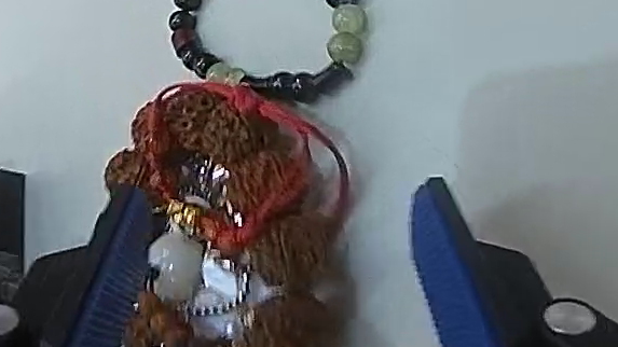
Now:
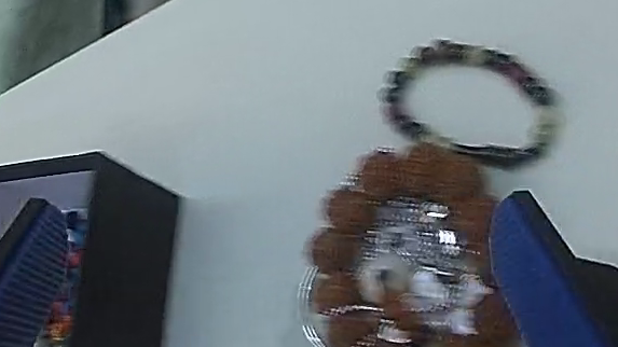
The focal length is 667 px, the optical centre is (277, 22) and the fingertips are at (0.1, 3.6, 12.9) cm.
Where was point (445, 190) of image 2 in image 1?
[221, 142]
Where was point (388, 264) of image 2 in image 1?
[179, 249]
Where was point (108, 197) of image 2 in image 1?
out of view
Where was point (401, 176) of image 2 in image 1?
[175, 129]
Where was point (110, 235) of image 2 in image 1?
out of view
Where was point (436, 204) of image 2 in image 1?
[216, 162]
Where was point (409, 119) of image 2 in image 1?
[202, 51]
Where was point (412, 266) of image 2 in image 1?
[202, 250]
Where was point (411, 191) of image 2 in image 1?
[187, 148]
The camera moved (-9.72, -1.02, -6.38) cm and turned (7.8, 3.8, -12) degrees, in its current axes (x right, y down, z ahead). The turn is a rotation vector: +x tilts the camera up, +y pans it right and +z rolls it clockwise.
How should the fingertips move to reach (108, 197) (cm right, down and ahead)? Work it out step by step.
In image 1: out of view, so can't triangulate
Estimated depth: about 27.3 cm
Right of the camera: about -7.3 cm
Down from the camera: about 7.6 cm
Offset = (right, down, depth) - fingertips = (-7.3, 7.6, 27.3) - (0.1, 3.6, 12.9) = (-7.4, 4.0, 14.4) cm
If I closed now, would that point be between the fingertips? no
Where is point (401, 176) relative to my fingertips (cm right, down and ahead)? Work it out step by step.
In image 1: (175, 129)
Lens distortion: small
Without the rotation = (175, 129) rotated by (-7.8, -3.8, 12) degrees = (95, 197)
Parallax in x = 95 - 401 = -306 px
Pixels from centre = 95 - 277 = -182 px
Depth = (focal length * move right - pixels from centre * move ahead) / parallax = (667 * (-9.72) - (-182) * (-6.38)) / (-306) = (-6483.24 - 1161.16) / (-306) = -7644.4 / (-306) = 25.0 cm
Right of the camera: about 4.8 cm
Down from the camera: about 6.0 cm
Offset = (right, down, depth) - fingertips = (4.8, 6.0, 25.0) - (0.1, 3.6, 12.9) = (4.7, 2.4, 12.1) cm
If I closed now, would that point be between the fingertips? no
